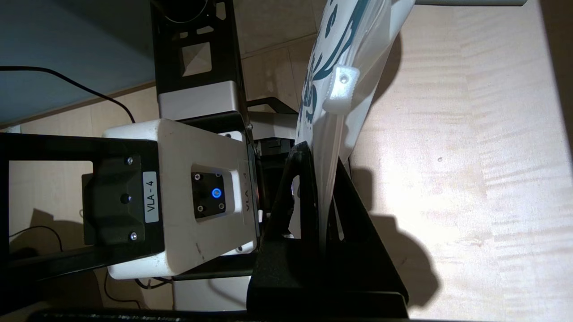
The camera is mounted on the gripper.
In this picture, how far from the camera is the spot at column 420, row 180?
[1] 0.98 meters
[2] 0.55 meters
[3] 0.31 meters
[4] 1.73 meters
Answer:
[3]
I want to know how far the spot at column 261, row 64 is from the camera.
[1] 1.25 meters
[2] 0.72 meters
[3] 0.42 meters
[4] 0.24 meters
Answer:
[1]
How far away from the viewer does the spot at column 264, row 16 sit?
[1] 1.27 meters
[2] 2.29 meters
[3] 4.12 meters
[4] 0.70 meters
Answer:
[1]
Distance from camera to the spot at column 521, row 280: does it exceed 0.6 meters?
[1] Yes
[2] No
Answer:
[2]
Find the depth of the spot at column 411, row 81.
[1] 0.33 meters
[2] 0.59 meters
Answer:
[1]
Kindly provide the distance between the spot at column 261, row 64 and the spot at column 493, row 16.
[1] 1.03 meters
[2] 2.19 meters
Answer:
[1]
